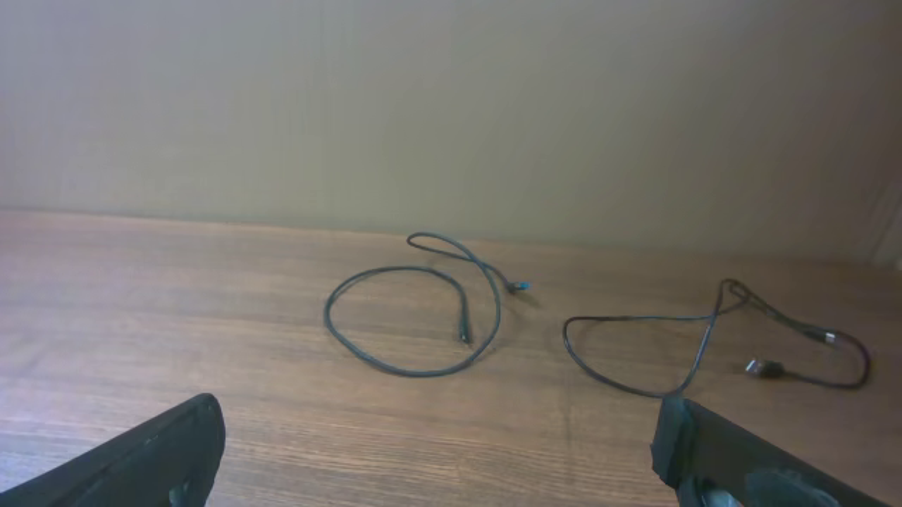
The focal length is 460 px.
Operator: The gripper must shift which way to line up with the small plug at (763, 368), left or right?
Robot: Right
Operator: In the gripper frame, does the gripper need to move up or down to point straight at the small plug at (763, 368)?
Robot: Down
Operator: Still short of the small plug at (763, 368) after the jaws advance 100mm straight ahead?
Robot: Yes
